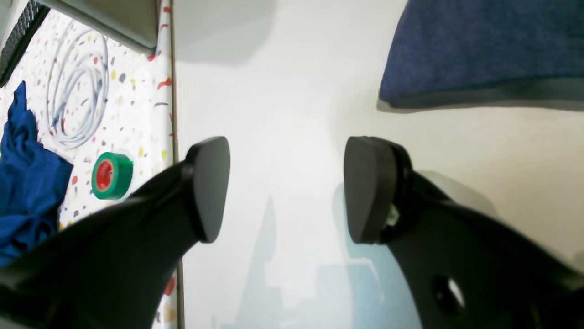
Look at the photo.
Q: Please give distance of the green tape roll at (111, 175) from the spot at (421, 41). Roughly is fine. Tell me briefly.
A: Approximately 32 cm.
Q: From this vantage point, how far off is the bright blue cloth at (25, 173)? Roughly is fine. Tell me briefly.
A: I'd estimate 41 cm.
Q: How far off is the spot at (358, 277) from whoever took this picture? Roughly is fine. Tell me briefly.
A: Looks like 16 cm.
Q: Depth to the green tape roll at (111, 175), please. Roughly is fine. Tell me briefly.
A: Somewhere near 28 cm.
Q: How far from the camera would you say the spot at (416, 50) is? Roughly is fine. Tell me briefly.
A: It's about 14 cm away.
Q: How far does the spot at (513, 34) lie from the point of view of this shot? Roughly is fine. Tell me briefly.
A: Roughly 12 cm.
